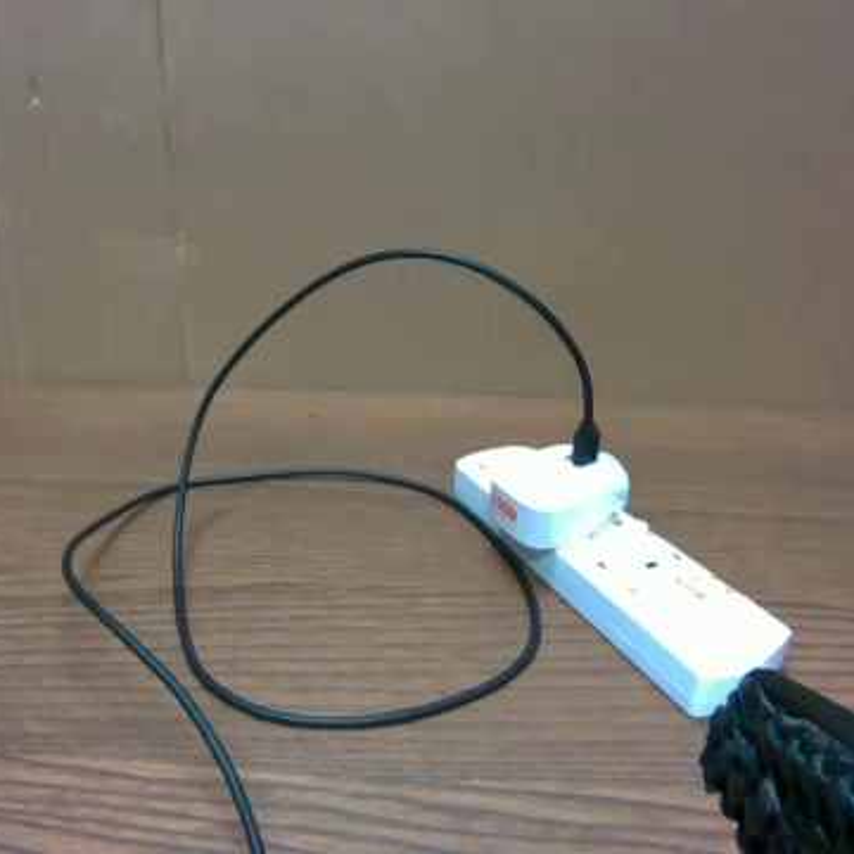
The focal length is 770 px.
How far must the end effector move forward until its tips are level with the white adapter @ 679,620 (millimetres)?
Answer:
I'd say 206 millimetres.
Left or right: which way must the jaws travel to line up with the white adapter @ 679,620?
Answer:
Easy: right.
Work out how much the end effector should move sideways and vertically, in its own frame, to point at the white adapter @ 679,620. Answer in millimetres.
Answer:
The gripper should go 143 millimetres to the right and 152 millimetres down.
